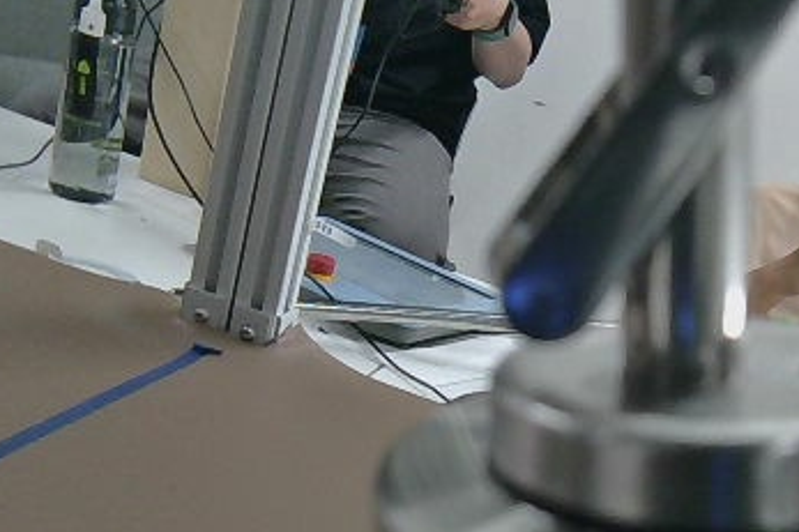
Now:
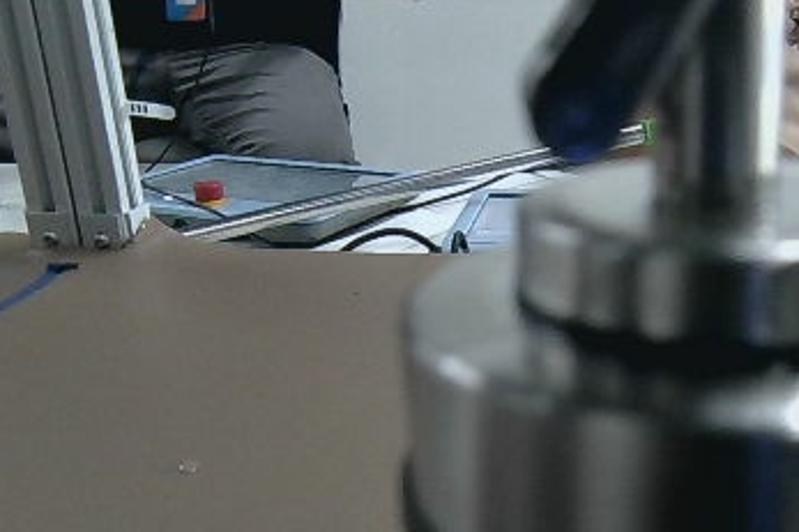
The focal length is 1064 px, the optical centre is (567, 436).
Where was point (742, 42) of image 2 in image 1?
moved
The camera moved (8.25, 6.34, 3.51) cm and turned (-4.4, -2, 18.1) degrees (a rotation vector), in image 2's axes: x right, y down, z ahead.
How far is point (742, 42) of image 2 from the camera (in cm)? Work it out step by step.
In image 1: it moved, so can't triangulate
Depth ≈ 18.8 cm
